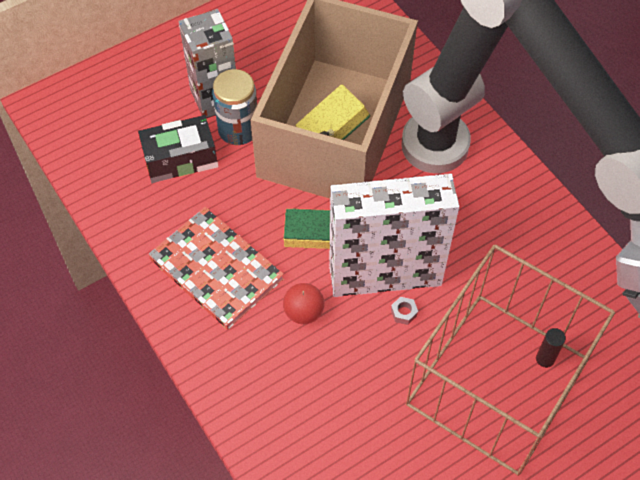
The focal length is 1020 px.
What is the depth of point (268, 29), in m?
2.007
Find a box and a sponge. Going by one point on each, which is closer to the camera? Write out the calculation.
Box: pixel (391, 234), depth ≈ 154.8 cm
Sponge: pixel (307, 228), depth ≈ 173.7 cm
Compare the depths: 154.8 < 173.7
Closer to the camera: box
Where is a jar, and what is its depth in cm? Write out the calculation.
Position in the image: (234, 106)
Opposite edges: (235, 69), (235, 144)
Size in pixels = 144 - 69 = 75 px
Real size ≈ 14.1 cm
Distance from the camera = focal length * real size / size in pixels = 1020 * 14.1 / 75 = 191.8 cm
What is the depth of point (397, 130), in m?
1.883
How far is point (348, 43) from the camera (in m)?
1.889
